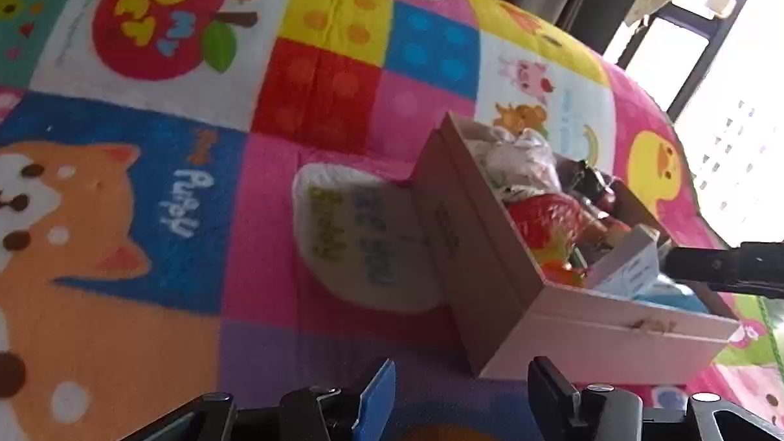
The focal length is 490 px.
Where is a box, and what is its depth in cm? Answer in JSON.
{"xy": [514, 317], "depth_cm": 23.0}
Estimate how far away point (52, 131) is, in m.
0.23
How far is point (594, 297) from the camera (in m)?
0.23
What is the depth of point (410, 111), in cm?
42.3
